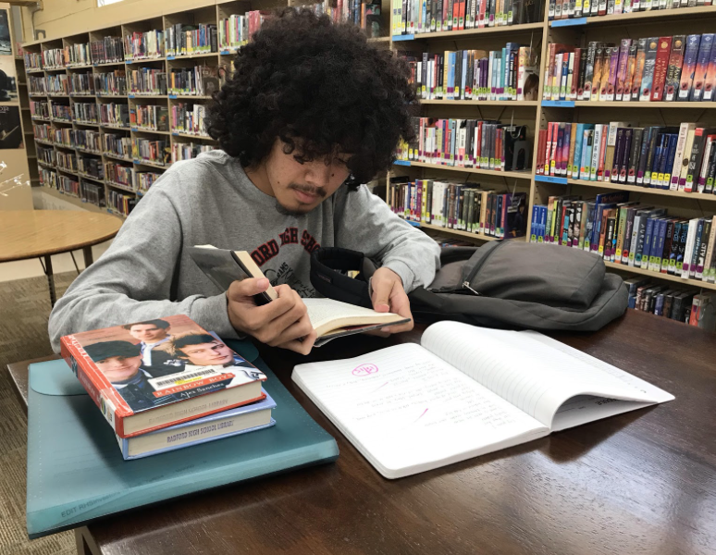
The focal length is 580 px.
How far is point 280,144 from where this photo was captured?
115 cm

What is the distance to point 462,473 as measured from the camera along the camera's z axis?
2.06ft

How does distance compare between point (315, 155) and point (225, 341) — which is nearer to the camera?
point (225, 341)

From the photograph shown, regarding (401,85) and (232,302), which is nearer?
(232,302)

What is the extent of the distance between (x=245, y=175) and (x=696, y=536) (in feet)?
3.42

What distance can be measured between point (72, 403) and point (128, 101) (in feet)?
20.2

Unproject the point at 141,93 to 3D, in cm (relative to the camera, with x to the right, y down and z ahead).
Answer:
(-206, -175, 554)

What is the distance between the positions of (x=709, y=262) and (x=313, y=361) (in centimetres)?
205

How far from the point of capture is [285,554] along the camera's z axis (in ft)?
1.65

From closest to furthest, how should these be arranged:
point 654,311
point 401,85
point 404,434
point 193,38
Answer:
point 404,434 < point 401,85 < point 654,311 < point 193,38

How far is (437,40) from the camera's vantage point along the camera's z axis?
336 centimetres

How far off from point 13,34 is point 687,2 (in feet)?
29.4

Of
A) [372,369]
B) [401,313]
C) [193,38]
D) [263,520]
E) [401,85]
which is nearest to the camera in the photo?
[263,520]

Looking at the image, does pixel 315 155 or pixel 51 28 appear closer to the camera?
pixel 315 155

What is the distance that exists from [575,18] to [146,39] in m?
4.23

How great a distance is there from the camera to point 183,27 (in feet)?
16.0

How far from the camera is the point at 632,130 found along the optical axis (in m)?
2.45

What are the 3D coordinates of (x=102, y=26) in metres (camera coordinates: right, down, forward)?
(-2.69, -2.65, 6.12)

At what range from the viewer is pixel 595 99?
2520mm

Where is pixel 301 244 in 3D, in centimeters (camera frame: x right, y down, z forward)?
(-13, -8, 136)

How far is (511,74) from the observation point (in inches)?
110

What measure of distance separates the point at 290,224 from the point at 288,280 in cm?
13

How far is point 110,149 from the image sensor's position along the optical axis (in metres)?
6.50
